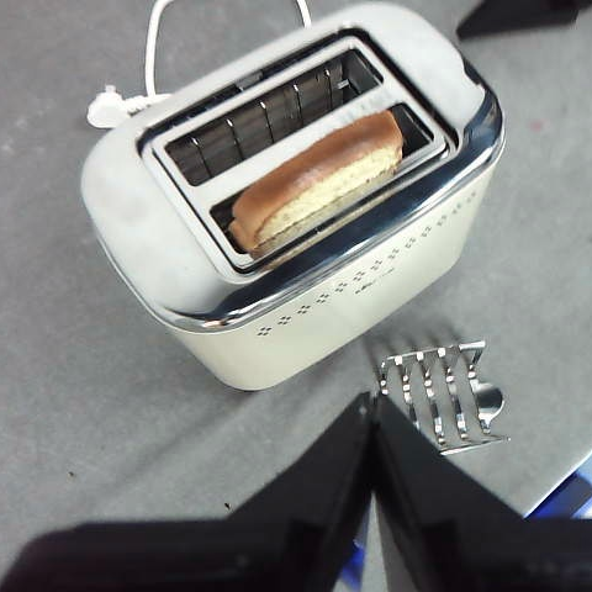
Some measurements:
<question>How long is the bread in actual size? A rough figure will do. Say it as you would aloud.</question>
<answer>four inches</answer>
